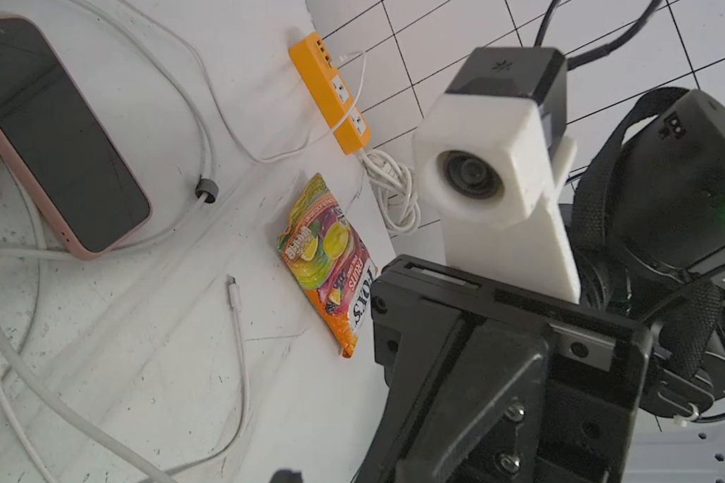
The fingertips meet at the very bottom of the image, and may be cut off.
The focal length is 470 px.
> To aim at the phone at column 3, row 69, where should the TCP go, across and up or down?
Left by 19.5 cm; up by 3.3 cm.
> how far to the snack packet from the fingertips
Approximately 41.3 cm.
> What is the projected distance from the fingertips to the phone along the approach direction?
Approximately 22.9 cm.
